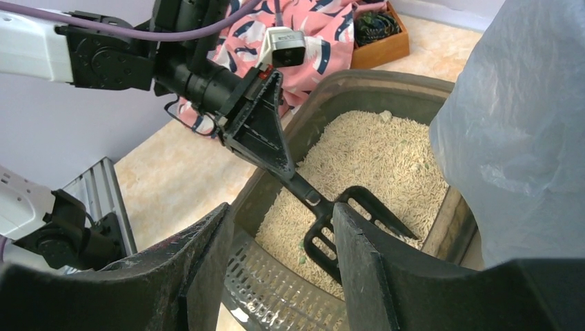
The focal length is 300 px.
What is the distance between the camera and the spot at (67, 263) (inches)? About 17 in.
Tell me how far it is between the spot at (87, 154) and the spot at (396, 116). Report lengths in inches. That's roughly 28 in.
Which is the closer of the two, the spot at (210, 306) or the spot at (396, 116)? That would be the spot at (210, 306).
So how far away from us is the spot at (127, 203) in this picture (inches)? 24 in.
In terms of distance from the camera, by what margin does the spot at (87, 154) exceed the spot at (172, 67) (inches)? 15 in more distance.
distance camera the spot at (551, 132)
Report lengths in inches. Close to 4 in.
